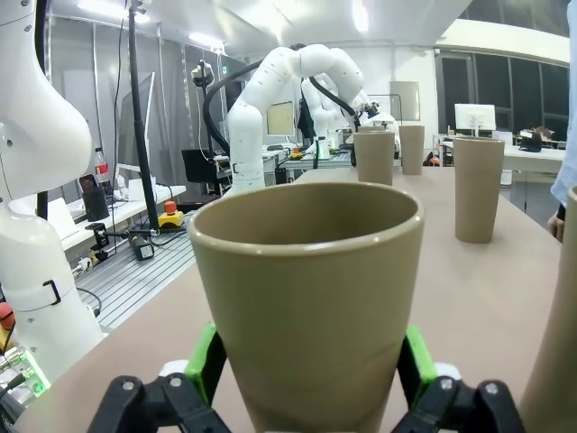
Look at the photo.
the point at <127, 199>-to-point at <111, 142> depth gap	2.24 m
the point at <510, 366> z-depth	0.21 m
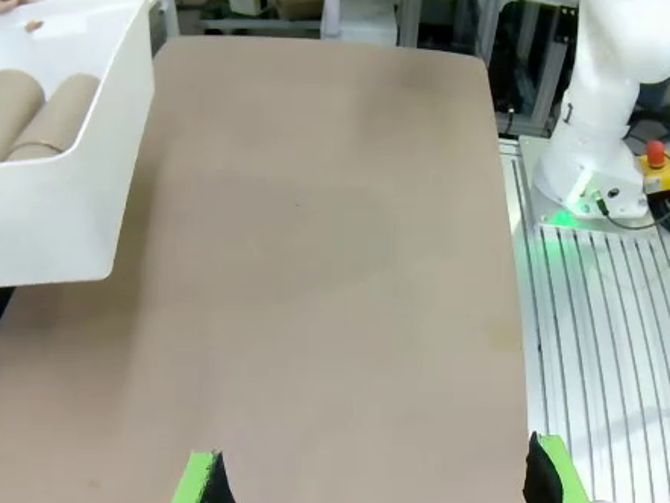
the point at <484, 471>-to-point at <408, 235> depth gap	0.19 m
the point at <616, 34> z-depth	0.65 m
